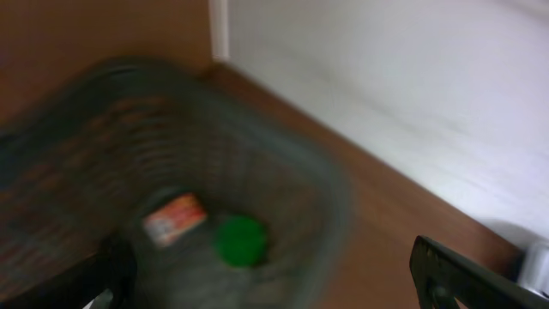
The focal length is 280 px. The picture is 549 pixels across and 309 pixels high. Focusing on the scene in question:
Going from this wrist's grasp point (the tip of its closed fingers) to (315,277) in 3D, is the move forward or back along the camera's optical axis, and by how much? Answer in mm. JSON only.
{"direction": "forward", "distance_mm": 126}

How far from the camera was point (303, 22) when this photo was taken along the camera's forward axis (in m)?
0.53

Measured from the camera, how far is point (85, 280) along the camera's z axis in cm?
7.1

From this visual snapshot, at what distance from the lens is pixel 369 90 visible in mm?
546

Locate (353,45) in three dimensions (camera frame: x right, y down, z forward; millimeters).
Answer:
(142, -199, 502)

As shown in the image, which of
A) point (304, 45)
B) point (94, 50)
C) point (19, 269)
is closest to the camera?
point (19, 269)

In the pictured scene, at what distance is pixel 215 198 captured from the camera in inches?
18.30

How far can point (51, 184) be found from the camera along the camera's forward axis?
289 millimetres

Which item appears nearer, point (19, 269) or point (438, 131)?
point (19, 269)

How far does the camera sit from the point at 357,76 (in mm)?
542

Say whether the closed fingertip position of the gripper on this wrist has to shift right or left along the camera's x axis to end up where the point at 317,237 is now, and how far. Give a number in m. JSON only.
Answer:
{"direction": "right", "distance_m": 0.040}

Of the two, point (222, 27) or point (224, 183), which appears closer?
point (224, 183)

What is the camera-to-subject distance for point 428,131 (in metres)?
0.53

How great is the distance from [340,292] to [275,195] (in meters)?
0.26

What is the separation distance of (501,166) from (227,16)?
626mm

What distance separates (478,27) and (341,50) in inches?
8.31

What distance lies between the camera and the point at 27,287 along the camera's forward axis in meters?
0.33

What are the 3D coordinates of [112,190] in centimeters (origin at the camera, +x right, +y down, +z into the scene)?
(-22.3, 4.8, 38.0)

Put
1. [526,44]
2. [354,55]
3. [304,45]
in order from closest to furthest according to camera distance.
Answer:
[526,44] < [354,55] < [304,45]

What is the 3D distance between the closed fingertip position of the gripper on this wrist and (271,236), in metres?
0.33

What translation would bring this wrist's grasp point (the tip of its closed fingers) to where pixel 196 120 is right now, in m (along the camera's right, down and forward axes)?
(-0.092, -0.074, 0.234)

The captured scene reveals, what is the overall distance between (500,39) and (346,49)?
228 millimetres

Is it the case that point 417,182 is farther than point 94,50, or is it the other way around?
point 417,182

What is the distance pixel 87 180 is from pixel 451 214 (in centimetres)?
67.7

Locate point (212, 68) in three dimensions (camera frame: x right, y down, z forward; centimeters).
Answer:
(-16.2, -22.3, 71.4)

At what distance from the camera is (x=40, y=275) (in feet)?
1.11

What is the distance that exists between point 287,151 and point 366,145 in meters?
0.41
